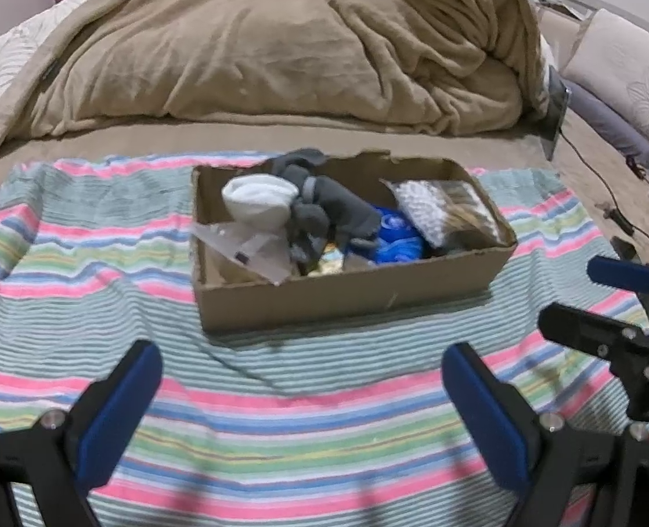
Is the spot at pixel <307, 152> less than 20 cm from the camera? no
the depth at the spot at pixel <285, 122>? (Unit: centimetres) 51.5 cm
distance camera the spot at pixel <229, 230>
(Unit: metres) 0.225 m
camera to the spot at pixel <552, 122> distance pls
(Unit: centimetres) 66.2 cm
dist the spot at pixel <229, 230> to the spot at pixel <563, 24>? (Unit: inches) 74.7 in
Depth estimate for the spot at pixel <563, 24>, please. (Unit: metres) 1.128 m
